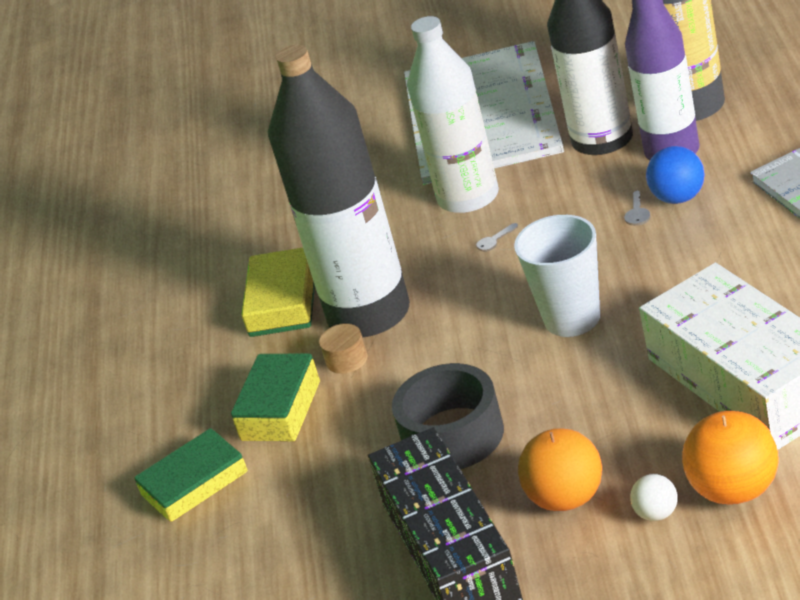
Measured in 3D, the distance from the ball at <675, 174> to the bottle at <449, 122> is 0.24 metres.
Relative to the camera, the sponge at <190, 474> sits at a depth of 1.85 metres.
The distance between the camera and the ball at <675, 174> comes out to 2.01 metres.
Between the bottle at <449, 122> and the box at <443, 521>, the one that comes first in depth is the box.
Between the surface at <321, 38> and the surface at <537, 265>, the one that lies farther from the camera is the surface at <321, 38>.
